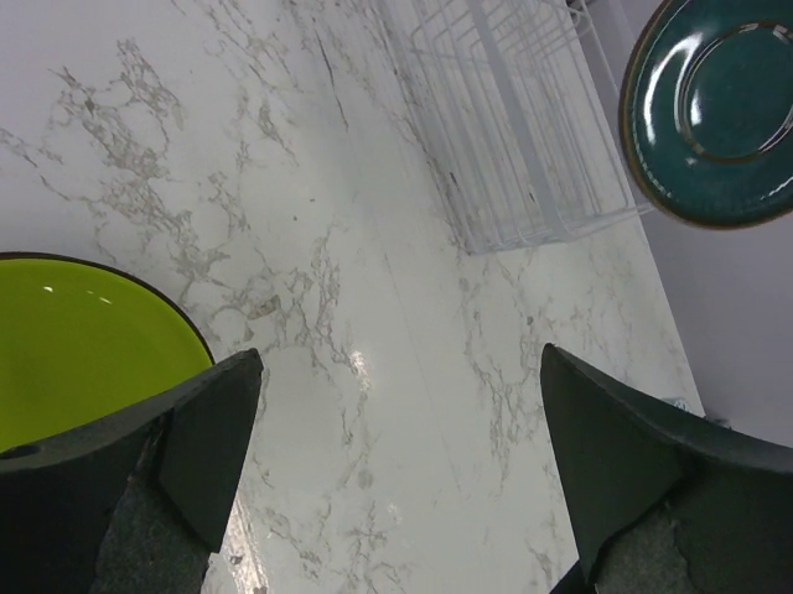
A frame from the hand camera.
If you faced the camera, which of your ears, left or right, would be farther from the dark teal-blue plate @ (706, 105)?
right
Which border of the image, right or left, is nearer to the dark teal-blue plate @ (706, 105)?
right
To grab the lime green plate @ (94, 343), should the gripper move toward the left or right side of the image?
left
Does the left side of the frame lie nearer to the lime green plate @ (94, 343) than the right side does?
yes
